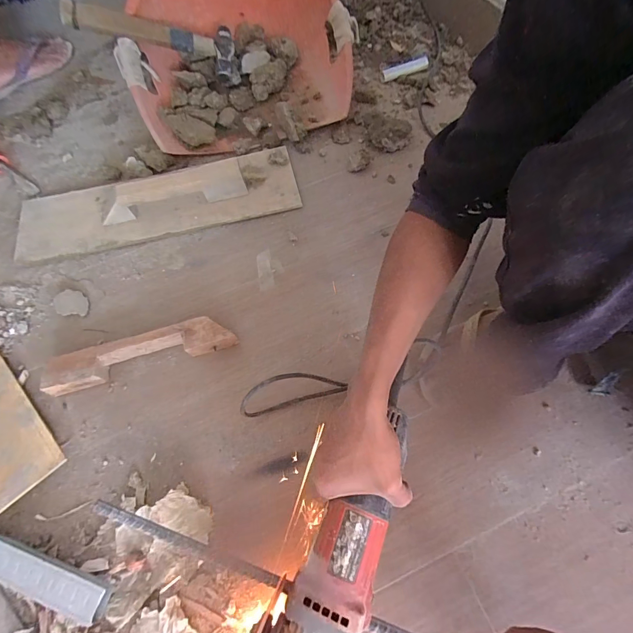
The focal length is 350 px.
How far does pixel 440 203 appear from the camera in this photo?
1.042 feet

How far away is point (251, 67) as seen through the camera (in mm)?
727

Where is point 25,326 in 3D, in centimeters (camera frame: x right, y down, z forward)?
(-46.0, 1.6, 55.9)

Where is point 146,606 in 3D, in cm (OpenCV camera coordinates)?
(-19.1, 32.5, 39.6)

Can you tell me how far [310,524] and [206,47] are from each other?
2.824 ft

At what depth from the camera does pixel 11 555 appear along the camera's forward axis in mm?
407

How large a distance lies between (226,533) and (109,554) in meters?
0.142

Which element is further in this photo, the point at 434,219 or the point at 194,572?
the point at 194,572

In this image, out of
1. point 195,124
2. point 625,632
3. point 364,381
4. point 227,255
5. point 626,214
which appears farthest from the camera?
point 195,124

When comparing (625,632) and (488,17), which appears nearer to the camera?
(625,632)

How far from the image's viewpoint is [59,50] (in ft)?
2.735

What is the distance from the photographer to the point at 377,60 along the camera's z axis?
80.4 cm

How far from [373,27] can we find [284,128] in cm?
41.2

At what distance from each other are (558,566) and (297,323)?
0.428 meters

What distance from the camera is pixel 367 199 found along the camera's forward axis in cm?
63.5

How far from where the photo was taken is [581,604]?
379mm

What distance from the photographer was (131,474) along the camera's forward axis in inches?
18.16

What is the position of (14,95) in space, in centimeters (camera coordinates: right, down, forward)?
(-68.7, -50.3, 80.2)

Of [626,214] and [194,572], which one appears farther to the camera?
[194,572]

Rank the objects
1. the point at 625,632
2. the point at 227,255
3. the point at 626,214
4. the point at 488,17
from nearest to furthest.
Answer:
the point at 626,214 → the point at 625,632 → the point at 227,255 → the point at 488,17

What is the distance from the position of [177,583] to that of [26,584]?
0.532ft

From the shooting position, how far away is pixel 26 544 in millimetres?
434

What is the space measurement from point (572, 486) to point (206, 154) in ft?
2.587
